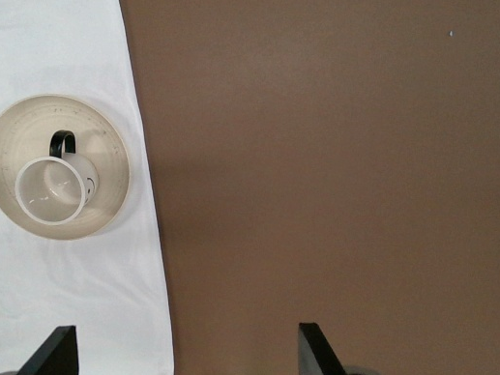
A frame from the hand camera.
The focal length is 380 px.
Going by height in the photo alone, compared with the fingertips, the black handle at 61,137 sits higher.
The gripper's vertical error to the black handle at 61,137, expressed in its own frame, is 9.7 centimetres up.
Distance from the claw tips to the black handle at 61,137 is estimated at 43.4 centimetres.
